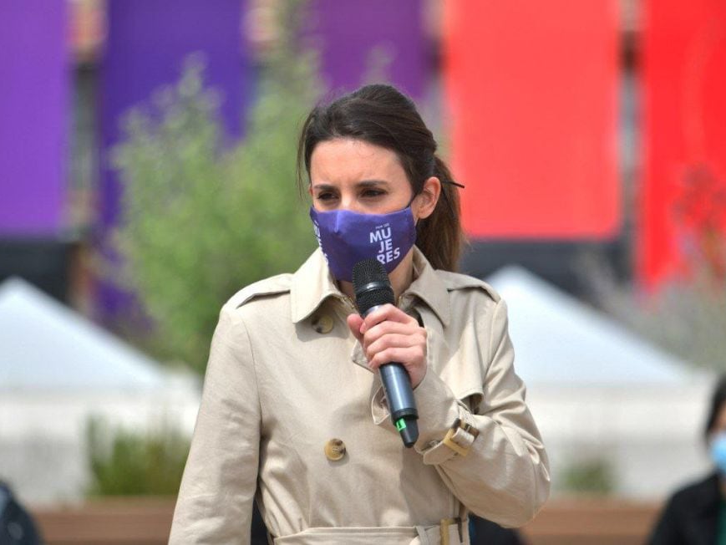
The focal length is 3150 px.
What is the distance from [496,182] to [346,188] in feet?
98.8

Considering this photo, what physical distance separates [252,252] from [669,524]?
1106cm

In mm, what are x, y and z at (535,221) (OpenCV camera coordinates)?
(1953, -583, 35754)

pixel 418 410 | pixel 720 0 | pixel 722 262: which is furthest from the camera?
pixel 720 0

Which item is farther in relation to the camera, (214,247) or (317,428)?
(214,247)

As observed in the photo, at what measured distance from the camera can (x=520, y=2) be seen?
37286 mm

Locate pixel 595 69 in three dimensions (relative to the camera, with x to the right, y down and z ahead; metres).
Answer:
(2.68, -2.34, 36.38)

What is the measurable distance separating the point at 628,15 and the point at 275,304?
47033 mm

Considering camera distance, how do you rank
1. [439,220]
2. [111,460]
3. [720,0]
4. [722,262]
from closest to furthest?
[439,220], [111,460], [722,262], [720,0]

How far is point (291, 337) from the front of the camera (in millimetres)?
5754

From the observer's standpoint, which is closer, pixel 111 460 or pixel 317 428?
pixel 317 428

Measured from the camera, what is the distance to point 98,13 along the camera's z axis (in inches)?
2041

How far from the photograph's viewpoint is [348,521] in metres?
5.53

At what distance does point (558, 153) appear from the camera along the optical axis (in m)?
35.8

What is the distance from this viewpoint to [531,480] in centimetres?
557

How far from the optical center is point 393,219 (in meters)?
5.54

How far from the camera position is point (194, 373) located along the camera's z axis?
1063 inches

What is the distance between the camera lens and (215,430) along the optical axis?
562cm

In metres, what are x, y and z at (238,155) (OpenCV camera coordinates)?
(-1.00, -0.94, 25.31)

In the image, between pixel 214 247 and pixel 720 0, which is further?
pixel 720 0

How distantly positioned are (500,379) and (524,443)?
0.53 feet

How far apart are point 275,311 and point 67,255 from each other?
3644 centimetres

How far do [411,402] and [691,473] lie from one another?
65.8ft
